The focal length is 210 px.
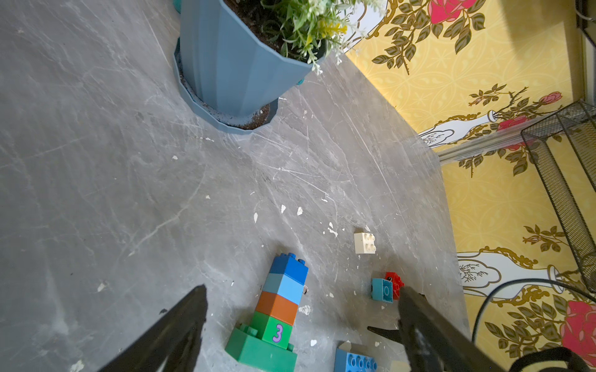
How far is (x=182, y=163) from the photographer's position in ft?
0.712

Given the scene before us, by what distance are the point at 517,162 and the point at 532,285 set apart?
0.368m

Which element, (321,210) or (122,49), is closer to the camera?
(122,49)

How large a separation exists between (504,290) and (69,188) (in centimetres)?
97.0

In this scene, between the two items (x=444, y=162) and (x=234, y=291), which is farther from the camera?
(x=444, y=162)

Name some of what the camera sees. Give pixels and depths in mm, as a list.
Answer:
- orange-brown square (278,307): 211 mm
- green square (273,330): 201 mm
- teal brick (382,290): 342 mm
- white brick (363,242): 350 mm
- long green brick (261,354): 188 mm
- light blue square (286,285): 223 mm

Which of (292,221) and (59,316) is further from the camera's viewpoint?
(292,221)

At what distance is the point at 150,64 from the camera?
0.222 m

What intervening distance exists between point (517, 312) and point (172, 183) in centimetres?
91.1

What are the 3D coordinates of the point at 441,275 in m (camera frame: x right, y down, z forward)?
(0.386, 0.242, 0.563)

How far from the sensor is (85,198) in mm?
165

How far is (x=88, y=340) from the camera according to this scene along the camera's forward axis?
14.8 centimetres

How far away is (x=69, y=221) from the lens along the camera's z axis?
157 mm

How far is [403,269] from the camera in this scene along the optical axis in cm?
44.6

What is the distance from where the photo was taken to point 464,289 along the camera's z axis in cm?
69.1

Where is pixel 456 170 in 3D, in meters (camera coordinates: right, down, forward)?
(0.633, -0.038, 0.839)

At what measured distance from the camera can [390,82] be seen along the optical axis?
63.0 centimetres

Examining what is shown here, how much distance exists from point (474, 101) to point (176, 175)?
84.3 centimetres
